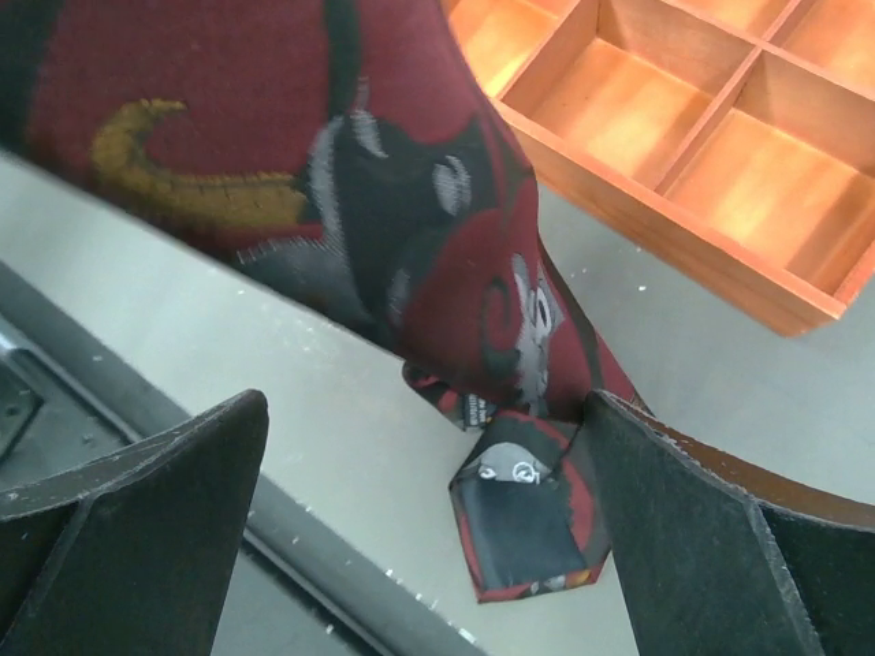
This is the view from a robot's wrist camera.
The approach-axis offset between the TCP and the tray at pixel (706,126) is 14.4 cm.
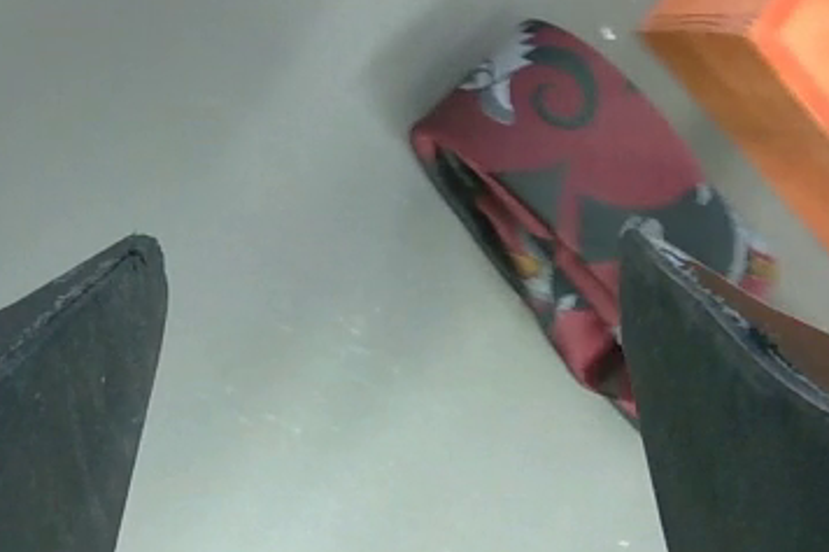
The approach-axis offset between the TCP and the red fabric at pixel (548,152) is 5.0 cm.
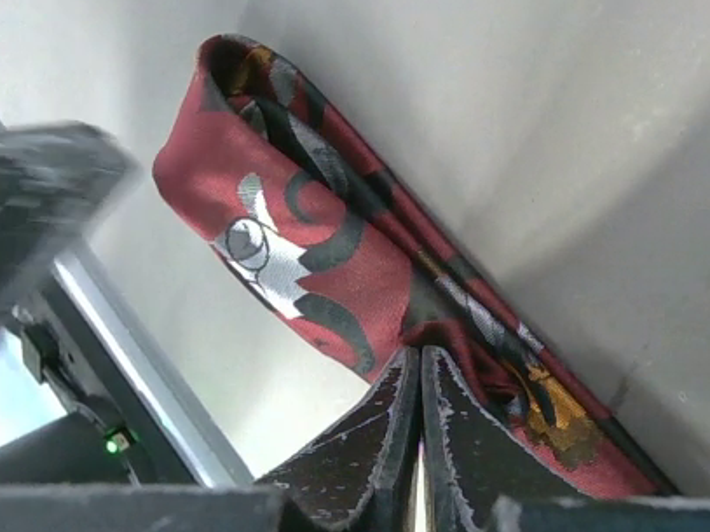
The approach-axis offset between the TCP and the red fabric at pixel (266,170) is 3.1 cm.
